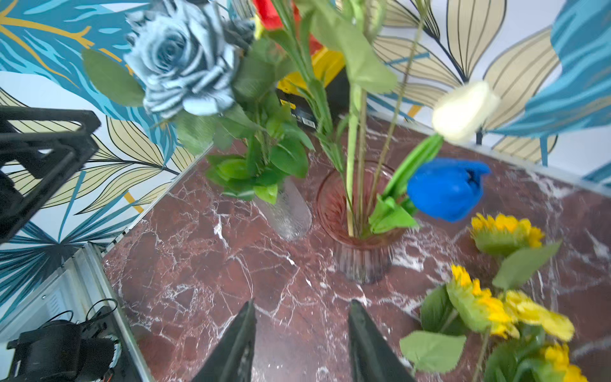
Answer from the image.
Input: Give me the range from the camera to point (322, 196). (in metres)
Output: 0.248 metres, roughly.
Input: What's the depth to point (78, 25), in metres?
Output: Depth: 0.421 metres.
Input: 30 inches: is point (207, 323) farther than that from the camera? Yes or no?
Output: no
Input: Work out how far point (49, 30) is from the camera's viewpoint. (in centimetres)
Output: Close to 39.8 centimetres.
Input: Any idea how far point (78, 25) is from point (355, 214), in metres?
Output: Somewhere around 0.623 metres.
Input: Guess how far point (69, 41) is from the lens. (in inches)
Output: Looks like 16.6 inches.
